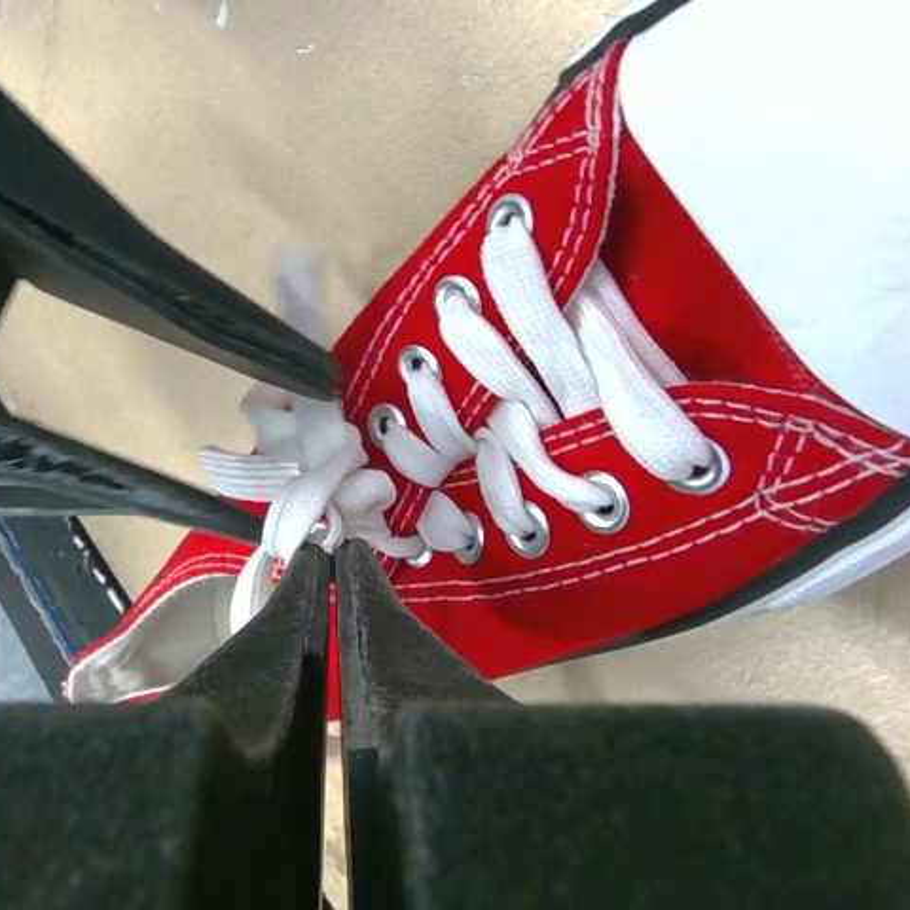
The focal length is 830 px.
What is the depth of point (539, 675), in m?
0.201
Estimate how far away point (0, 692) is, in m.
0.503
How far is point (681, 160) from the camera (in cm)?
10.6
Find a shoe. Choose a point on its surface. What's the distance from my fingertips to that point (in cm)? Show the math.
Where the fingertips would meet: pixel (332, 553), depth ≈ 15.0 cm
Shoe: pixel (747, 330), depth ≈ 10.9 cm
Ahead = object depth - fingertip depth = 10.9 - 15.0 = -4.1 cm
Right of the fingertips ≈ 5.6 cm
Down from the fingertips ≈ -3.4 cm
Distance = √(ahead² + right² + down²) = √((-4.1)² + 5.6² + (-3.4)²) = 7.7 cm
